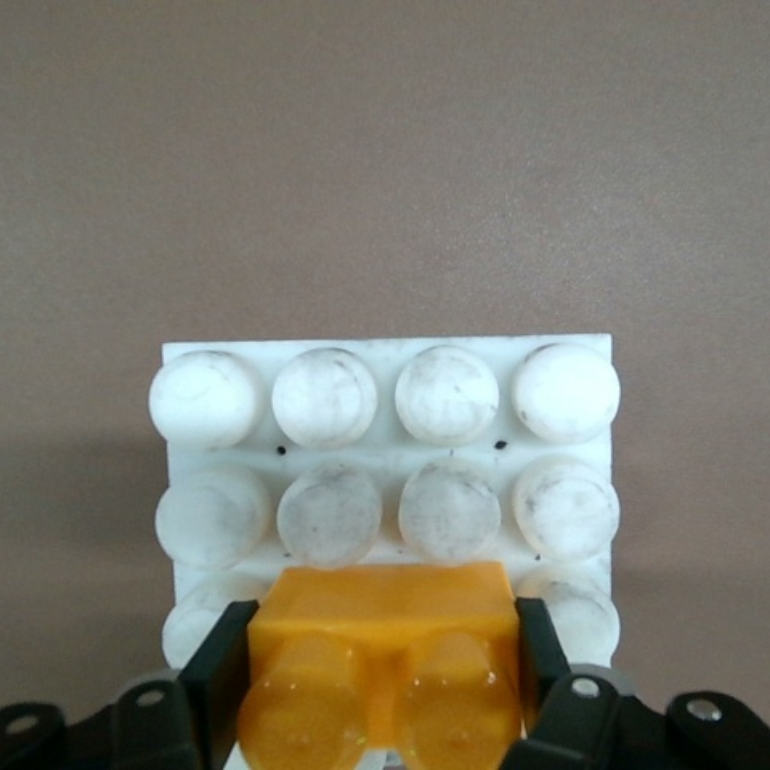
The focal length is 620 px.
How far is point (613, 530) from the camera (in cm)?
15.2
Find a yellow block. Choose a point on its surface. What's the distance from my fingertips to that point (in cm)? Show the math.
Where the fingertips would meet: at (387, 627), depth: about 16.4 cm
Yellow block: at (380, 656), depth: about 12.8 cm
Ahead = object depth - fingertip depth = 12.8 - 16.4 = -3.6 cm
Right of the fingertips: about 0.1 cm
Down from the fingertips: about -0.7 cm
Total distance = sqrt(ahead^2 + right^2 + down^2) = sqrt((-3.6)^2 + 0.1^2 + (-0.7)^2) = 3.7 cm
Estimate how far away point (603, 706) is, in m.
0.106
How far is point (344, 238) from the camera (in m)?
0.178
